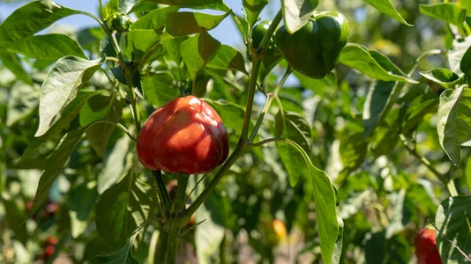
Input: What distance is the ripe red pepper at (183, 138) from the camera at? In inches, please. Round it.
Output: 28 in
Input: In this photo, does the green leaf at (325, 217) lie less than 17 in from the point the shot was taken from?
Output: nope
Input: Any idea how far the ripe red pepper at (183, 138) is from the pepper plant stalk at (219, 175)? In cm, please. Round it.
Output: 5 cm
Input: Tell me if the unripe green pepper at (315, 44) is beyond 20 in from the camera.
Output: yep
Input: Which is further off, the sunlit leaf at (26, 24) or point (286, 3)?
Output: the sunlit leaf at (26, 24)
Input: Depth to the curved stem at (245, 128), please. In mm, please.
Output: 724 mm
